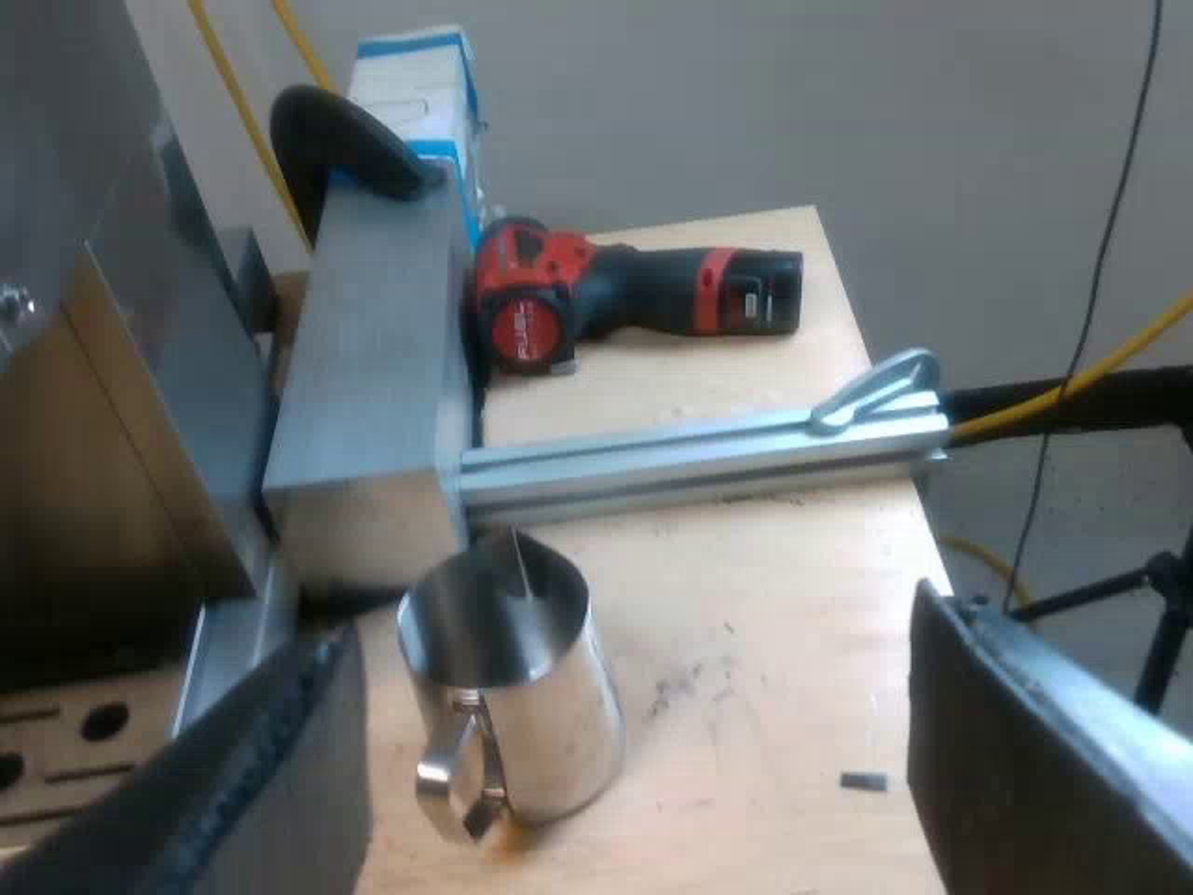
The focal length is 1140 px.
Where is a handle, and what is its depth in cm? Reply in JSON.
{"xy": [457, 778], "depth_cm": 38.9}
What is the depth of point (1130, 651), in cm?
138.5
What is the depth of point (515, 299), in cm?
63.5
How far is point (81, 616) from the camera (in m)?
0.486
